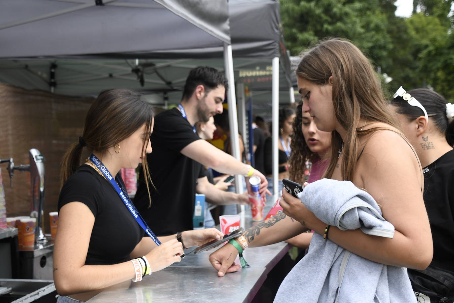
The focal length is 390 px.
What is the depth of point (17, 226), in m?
3.11
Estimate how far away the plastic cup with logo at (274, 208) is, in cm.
264.8
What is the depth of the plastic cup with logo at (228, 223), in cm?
233.2
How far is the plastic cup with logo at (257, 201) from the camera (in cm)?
320.5
